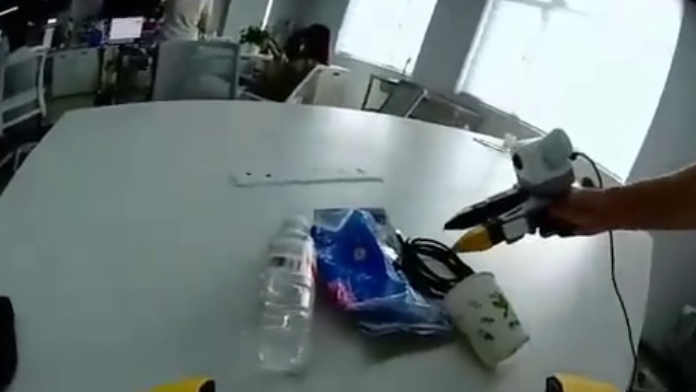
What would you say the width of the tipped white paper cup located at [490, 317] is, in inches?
I'd put it at 2.3 in.
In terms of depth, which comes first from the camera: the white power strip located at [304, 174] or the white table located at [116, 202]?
The white table sits closer.
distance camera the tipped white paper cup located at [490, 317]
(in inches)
It's roughly 11.4 in from the lens.
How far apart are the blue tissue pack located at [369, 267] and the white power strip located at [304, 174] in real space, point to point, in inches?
Straight line: 11.6 in.
